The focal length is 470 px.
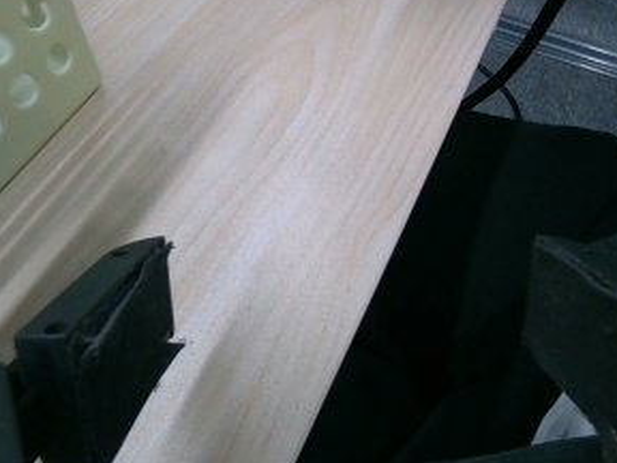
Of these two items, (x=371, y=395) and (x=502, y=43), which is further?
(x=502, y=43)

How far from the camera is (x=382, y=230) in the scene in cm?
13.8

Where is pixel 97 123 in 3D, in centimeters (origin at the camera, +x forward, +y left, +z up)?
(15.5, 7.0, 3.6)

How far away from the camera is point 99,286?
7.2 centimetres

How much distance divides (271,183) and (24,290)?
75 mm

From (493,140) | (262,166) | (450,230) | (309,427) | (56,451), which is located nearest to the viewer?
(56,451)

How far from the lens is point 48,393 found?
61mm

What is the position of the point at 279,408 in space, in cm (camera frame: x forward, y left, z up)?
(11.3, 0.7, -4.3)

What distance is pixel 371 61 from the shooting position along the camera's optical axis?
0.173 meters

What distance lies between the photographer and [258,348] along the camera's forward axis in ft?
0.395

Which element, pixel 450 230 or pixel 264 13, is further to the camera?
pixel 450 230

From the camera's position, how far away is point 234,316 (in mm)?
124

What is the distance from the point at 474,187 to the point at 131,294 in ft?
0.772

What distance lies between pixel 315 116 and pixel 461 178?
0.145 m

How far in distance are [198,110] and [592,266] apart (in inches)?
5.03

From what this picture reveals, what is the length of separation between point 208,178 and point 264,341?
5.5 cm

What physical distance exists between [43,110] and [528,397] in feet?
0.732

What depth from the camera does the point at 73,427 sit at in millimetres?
62

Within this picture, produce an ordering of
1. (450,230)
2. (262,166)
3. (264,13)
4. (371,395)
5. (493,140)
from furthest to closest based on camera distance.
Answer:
(493,140) → (450,230) → (371,395) → (264,13) → (262,166)

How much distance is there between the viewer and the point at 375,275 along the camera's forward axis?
0.431ft

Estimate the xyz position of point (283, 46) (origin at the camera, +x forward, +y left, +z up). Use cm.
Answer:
(17.6, 0.9, 7.0)

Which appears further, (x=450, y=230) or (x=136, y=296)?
(x=450, y=230)

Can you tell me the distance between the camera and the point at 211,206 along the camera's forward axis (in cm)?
14.0
